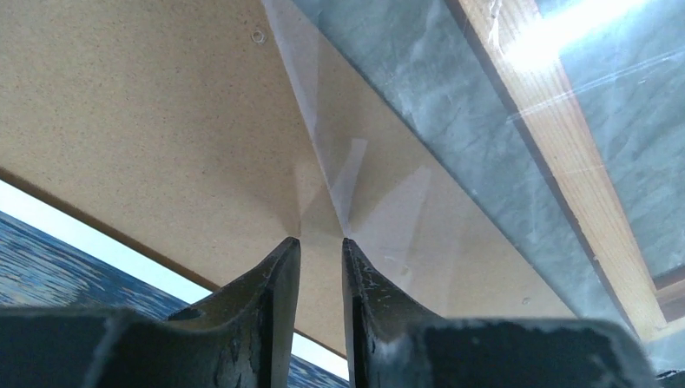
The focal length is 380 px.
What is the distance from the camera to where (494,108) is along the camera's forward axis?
0.14 metres

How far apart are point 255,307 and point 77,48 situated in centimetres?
9.1

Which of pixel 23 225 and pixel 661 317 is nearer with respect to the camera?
pixel 23 225

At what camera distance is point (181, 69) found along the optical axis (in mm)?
112

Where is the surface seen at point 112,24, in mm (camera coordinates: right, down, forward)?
(-64, -47, 102)

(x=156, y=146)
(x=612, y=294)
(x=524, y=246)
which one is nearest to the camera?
(x=156, y=146)

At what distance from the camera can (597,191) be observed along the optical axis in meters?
0.16

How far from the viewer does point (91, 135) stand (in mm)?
121

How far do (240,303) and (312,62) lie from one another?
0.08 meters

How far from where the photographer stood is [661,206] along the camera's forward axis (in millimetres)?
170

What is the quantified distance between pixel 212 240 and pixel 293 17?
9.1 cm

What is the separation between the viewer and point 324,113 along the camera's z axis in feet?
0.42

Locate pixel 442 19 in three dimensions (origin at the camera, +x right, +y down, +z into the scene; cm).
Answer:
(3.0, -5.3, 11.6)

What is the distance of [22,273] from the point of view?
6.07 inches

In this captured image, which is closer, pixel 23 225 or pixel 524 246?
pixel 23 225

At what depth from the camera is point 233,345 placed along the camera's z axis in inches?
2.18

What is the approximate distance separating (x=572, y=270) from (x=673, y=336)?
116mm

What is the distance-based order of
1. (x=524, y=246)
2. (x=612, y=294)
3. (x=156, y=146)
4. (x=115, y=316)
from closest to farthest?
(x=115, y=316), (x=156, y=146), (x=524, y=246), (x=612, y=294)

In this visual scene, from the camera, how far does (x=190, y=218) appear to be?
144 millimetres

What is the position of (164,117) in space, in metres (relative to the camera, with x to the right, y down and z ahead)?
(-0.058, -0.025, 0.120)

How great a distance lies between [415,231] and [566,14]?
9.4cm

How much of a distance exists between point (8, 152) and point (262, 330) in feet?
0.37

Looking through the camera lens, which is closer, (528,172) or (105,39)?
(105,39)
